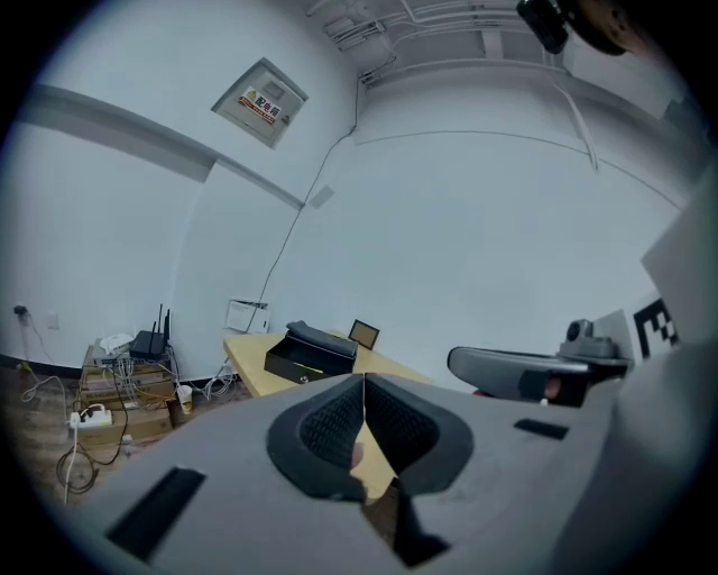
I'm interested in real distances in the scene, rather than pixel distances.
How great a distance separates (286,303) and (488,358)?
1294 mm

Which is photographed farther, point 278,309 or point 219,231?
point 278,309

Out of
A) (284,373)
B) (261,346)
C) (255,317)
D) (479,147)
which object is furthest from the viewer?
(255,317)

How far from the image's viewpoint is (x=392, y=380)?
0.10m

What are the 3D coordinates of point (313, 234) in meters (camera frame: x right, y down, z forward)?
(-0.344, -0.389, 1.190)

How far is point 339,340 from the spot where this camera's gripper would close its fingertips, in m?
0.51

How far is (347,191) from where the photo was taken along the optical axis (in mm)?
1097

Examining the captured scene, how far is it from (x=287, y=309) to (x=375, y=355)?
76.6 cm

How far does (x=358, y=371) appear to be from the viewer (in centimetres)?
58.5

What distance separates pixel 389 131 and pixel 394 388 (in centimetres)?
154.4

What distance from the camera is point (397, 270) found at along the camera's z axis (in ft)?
2.73

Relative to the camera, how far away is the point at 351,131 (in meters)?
1.20

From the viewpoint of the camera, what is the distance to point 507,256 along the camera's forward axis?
0.58 metres

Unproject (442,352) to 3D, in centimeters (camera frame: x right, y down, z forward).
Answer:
(35.8, 28.4, 67.0)

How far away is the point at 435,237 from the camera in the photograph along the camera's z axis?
2.485 feet

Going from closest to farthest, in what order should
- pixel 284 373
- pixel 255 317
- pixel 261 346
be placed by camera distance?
pixel 284 373
pixel 261 346
pixel 255 317

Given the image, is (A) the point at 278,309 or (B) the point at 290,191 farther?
(A) the point at 278,309

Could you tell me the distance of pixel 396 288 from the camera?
0.82 meters

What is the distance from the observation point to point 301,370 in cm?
39.1

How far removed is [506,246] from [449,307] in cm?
37.2

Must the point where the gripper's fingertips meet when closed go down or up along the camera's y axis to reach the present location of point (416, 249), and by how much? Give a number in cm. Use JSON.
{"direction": "up", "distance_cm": 23.6}

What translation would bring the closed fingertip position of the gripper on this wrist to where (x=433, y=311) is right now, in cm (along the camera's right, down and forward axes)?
(31.9, 5.7, 60.8)

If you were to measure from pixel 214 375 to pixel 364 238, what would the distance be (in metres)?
1.41

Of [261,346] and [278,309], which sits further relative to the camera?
[278,309]

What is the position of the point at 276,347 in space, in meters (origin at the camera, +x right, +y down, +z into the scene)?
(-0.250, 0.181, 0.459)

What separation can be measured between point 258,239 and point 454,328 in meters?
1.24

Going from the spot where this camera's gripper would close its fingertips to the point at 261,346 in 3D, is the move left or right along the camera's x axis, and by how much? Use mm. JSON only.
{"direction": "left", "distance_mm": 340}
